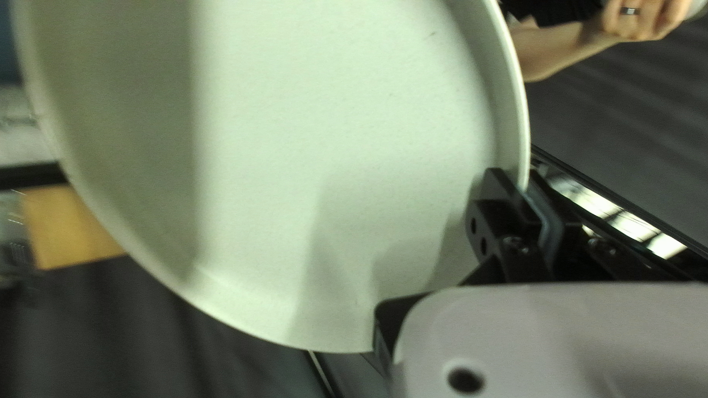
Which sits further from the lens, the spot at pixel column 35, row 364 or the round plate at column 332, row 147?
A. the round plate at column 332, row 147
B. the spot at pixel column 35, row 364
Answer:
B
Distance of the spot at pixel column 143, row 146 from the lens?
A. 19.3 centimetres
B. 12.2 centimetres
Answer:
A
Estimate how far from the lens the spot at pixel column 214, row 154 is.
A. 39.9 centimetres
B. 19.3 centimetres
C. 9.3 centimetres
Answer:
B
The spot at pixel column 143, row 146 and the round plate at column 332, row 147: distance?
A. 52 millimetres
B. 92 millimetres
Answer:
B
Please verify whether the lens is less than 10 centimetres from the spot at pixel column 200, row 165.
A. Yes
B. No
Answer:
B
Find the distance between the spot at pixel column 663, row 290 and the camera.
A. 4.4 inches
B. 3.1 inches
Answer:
B
